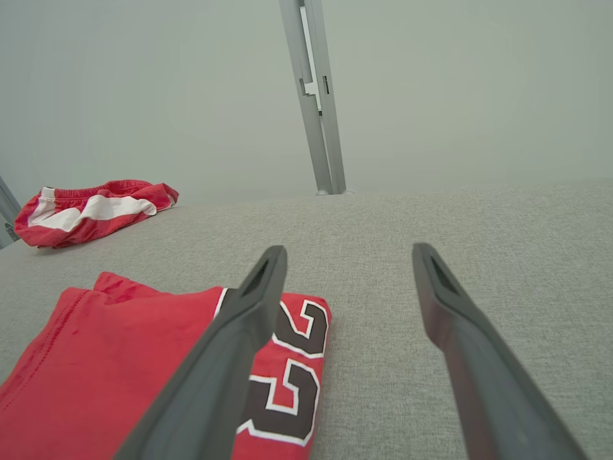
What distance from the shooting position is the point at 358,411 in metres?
0.187

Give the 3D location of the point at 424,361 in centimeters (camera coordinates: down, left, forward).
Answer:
(8.7, -7.8, 20.1)

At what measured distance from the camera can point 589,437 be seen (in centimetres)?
14.6

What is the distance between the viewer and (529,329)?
0.666 feet

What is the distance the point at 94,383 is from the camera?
206 mm

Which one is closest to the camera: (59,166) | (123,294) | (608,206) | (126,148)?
(123,294)

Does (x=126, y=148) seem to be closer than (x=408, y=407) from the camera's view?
No

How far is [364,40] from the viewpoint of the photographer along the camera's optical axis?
60.8cm

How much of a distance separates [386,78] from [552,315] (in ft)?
1.861

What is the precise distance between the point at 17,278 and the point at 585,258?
0.635 metres

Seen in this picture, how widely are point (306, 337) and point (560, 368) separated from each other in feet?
0.526

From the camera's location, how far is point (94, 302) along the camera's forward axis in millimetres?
257

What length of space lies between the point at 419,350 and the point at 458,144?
59.4 cm

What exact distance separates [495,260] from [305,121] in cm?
56.6

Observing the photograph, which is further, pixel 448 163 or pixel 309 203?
pixel 448 163

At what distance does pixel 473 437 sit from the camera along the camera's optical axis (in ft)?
0.195

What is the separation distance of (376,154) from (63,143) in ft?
2.785

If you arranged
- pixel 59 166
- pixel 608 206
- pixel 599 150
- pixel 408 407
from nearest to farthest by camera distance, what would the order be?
pixel 408 407 < pixel 608 206 < pixel 599 150 < pixel 59 166

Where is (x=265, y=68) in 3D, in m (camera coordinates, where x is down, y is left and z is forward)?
(-0.350, 0.088, 0.690)

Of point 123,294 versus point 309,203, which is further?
point 309,203

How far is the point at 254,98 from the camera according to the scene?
2.387ft

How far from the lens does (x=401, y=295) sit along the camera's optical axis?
253mm

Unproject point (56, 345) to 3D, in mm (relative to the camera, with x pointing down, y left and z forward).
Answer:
(82, 178, 236)
